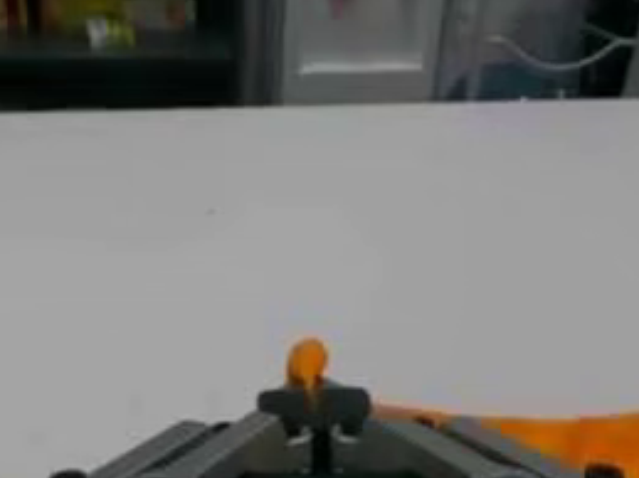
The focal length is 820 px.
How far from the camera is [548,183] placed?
1.388 feet

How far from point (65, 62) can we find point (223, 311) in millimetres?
1265

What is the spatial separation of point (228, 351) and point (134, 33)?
138.2 cm

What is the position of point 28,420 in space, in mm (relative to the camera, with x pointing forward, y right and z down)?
(260, -94, 59)

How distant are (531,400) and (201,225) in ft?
0.530

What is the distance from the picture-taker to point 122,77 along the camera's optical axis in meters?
1.688

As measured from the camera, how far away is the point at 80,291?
12.55 inches

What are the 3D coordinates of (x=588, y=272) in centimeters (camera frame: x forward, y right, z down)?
(35.6, 11.4, 1.4)

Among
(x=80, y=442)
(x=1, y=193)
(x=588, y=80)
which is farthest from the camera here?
(x=588, y=80)

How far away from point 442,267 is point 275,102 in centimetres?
122.3

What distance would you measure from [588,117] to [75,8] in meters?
1.311

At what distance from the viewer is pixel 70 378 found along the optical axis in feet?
0.908

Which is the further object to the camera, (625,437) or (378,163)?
(378,163)

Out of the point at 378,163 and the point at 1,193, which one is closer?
the point at 1,193

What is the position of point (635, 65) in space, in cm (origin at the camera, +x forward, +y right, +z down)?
(162.0, 61.5, -34.0)

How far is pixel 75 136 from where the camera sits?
43.4 cm

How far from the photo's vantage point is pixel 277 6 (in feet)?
4.721

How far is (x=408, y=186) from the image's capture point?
411 mm

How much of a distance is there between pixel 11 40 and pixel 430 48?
79.2 centimetres

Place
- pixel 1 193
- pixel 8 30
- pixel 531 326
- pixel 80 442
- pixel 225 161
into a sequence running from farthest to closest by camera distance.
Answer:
pixel 8 30
pixel 225 161
pixel 1 193
pixel 531 326
pixel 80 442

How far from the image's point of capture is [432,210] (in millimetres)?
391

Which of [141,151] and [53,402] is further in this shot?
[141,151]

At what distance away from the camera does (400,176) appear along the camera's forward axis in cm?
42.0
